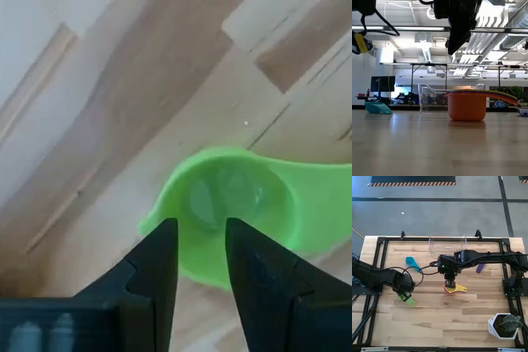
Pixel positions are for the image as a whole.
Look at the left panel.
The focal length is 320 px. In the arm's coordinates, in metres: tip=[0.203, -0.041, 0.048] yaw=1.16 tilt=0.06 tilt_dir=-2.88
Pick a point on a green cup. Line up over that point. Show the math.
Green cup: at (290, 200)
Where the gripper would land: (200, 183)
Offset right in the picture: about 0.041 m
Offset up in the picture: about -0.001 m
Picture right, in the arm's axes = (cos(yaw), sin(yaw)) = (cos(1.16), sin(1.16)) = (0.399, 0.917)
Picture up, in the arm's axes = (-sin(yaw), cos(yaw)) = (-0.917, 0.399)
Move = offset right * picture right + offset up * picture up = 0.041 * (0.399, 0.917) + (-0.001) * (-0.917, 0.399) = (0.017, 0.037) m
New position = tip + move = (0.203, -0.041) + (0.017, 0.037) = (0.220, -0.004) m
Length of the move = sqrt(0.017^2 + 0.037^2) = 0.041 m
Lined up before the move (within 0.02 m)? 0.041 >= 0.02, so no
